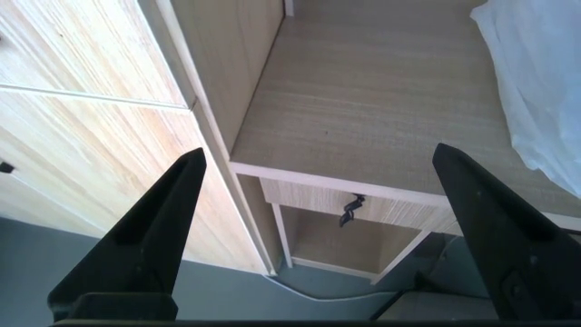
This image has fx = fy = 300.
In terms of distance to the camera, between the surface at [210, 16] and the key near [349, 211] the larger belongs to the key near [349, 211].
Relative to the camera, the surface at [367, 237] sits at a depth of 36 in.
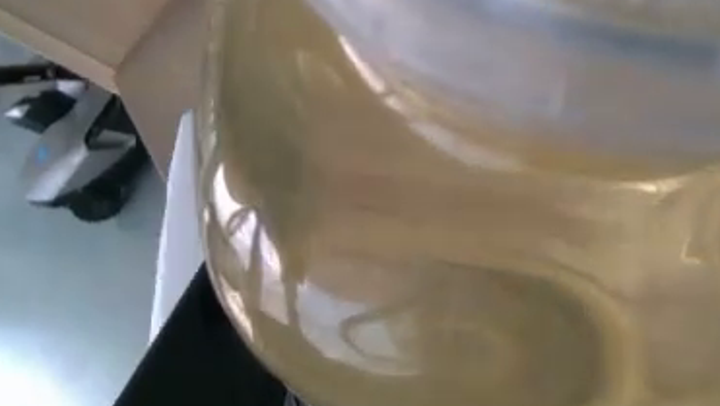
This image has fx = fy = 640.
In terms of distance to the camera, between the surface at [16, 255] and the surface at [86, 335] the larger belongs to the surface at [16, 255].
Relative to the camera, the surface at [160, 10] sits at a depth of 23 in.
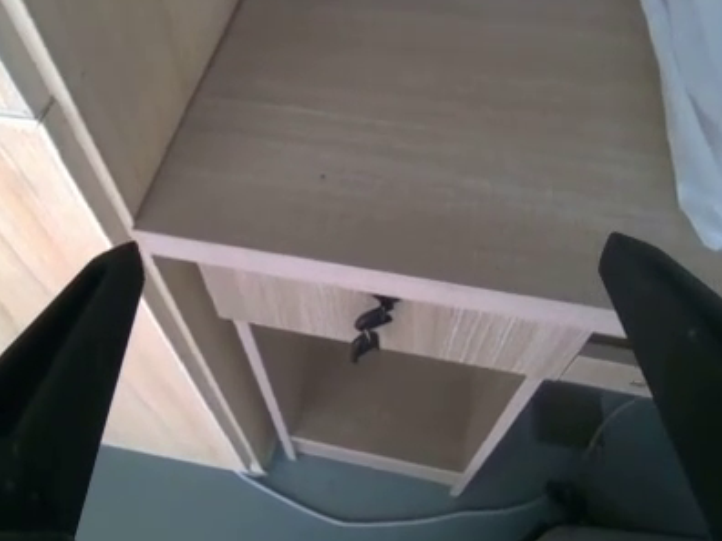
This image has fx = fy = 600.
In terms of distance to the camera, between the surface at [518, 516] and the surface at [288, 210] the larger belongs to the surface at [518, 516].
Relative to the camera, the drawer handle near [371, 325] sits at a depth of 17 in.
